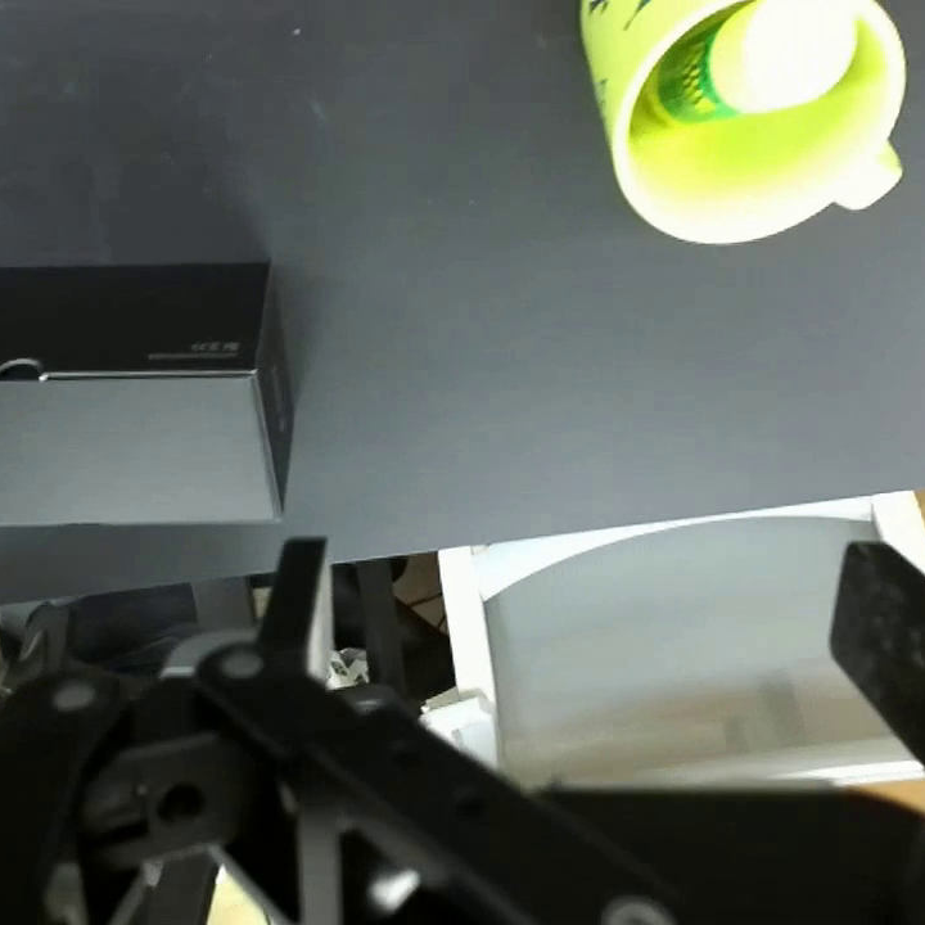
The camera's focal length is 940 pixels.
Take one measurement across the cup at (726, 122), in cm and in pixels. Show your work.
True size ≈ 9.2 cm
Opposite edges: (603, 122), (896, 122)
Apparent size = 896 - 603 = 293 px
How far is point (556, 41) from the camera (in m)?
0.375
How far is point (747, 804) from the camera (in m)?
0.094
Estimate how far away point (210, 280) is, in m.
0.442
